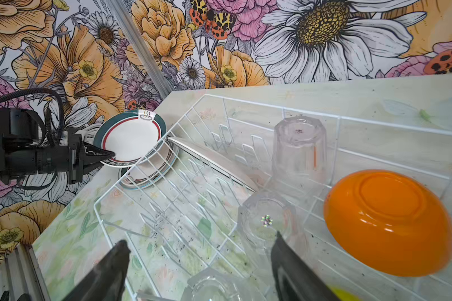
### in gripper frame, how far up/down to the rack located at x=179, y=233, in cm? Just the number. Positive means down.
22.5

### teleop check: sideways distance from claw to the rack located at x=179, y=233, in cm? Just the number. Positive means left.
3.5

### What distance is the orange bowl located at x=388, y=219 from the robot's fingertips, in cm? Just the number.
21.8

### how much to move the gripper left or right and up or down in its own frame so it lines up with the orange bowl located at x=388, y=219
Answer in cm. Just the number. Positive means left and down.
(-19.4, 6.4)

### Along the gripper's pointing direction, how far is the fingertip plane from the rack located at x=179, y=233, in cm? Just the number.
19.2

